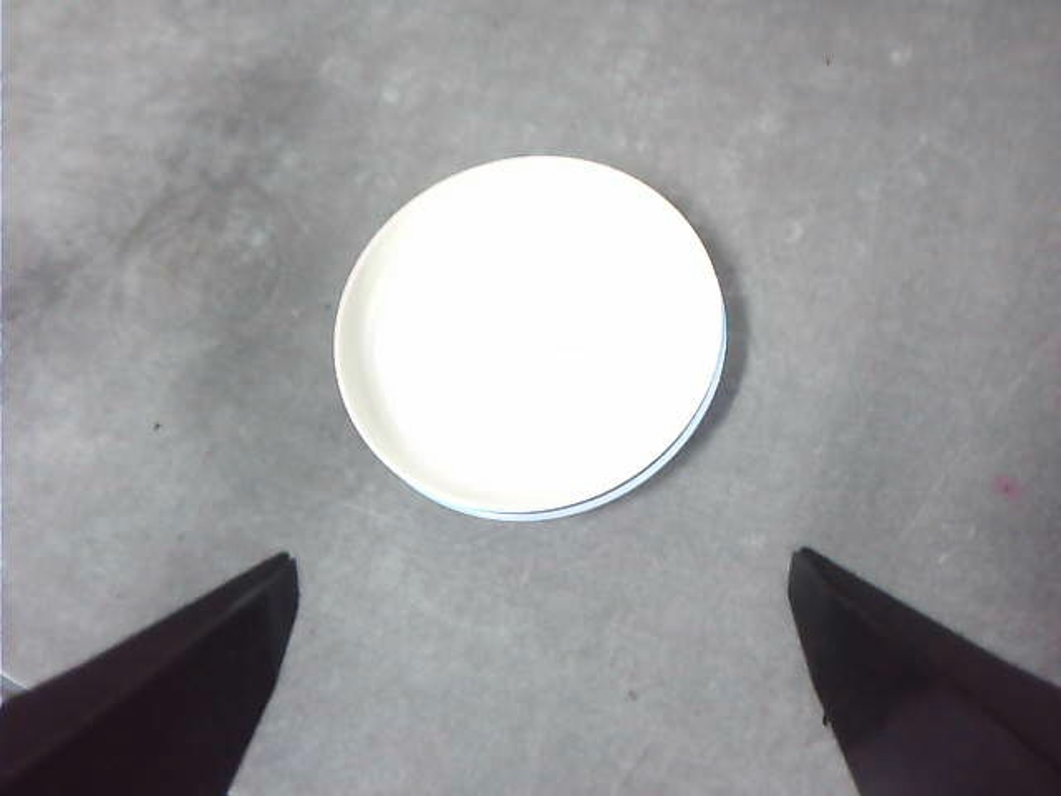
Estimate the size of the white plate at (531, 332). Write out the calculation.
True size ≈ 21.3 cm
Edge pixels: (334, 338), (726, 338)
Size in pixels = 726 - 334 = 392 px
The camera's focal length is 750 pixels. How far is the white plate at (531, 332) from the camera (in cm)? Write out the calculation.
Depth = focal length · true size / size in pixels = 750 · 21.3 / 392 = 40.8 cm
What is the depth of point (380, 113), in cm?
51.7
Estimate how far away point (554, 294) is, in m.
0.426
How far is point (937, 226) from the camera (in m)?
0.400
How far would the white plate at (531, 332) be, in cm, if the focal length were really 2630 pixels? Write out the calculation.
Depth = focal length · true size / size in pixels = 2630 · 21.3 / 392 = 142.9 cm
